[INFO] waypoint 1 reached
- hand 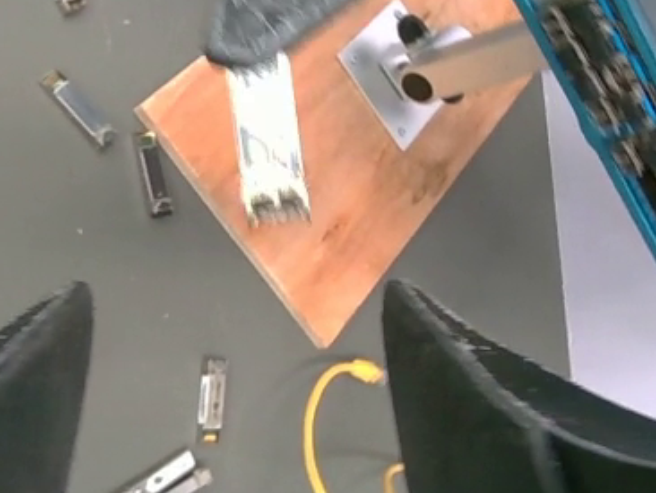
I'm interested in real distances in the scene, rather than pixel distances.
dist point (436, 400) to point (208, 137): 0.39m.
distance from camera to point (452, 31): 0.55m.
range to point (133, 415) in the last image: 0.44m.
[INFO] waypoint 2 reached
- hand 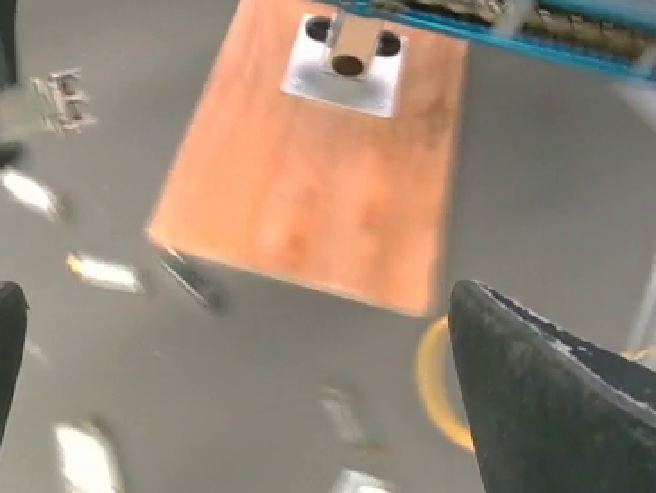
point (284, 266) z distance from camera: 0.54m.
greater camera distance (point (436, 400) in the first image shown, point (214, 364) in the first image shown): Point (214, 364) in the first image shown.
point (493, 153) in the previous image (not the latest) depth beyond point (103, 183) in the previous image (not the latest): 0.25m.
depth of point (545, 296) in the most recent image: 0.57m.
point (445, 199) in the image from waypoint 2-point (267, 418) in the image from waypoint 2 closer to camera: Point (267, 418) in the image from waypoint 2.
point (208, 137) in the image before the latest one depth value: 0.48m.
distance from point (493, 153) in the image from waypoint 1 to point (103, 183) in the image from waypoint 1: 0.40m.
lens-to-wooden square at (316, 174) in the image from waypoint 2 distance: 0.58m.
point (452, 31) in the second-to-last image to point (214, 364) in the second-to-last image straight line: 0.31m.
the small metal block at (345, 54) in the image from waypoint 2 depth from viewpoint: 0.56m.
